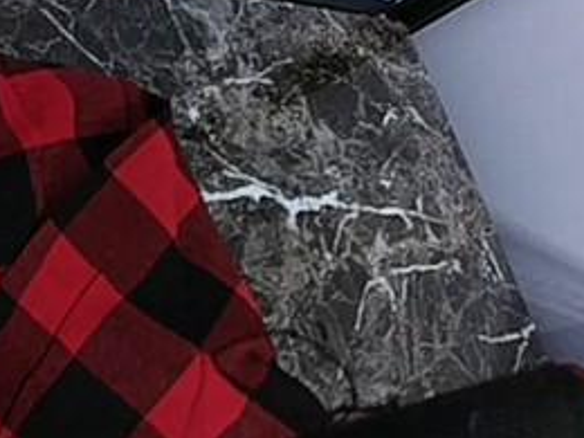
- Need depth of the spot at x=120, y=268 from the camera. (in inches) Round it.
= 12
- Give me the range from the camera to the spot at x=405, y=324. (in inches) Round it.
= 19
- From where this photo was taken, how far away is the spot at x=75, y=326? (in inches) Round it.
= 11
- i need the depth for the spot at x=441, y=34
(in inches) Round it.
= 30
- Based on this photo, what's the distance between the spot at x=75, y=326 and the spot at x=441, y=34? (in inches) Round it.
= 22
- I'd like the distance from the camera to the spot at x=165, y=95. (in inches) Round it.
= 16
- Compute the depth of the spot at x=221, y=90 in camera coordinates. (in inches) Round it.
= 17
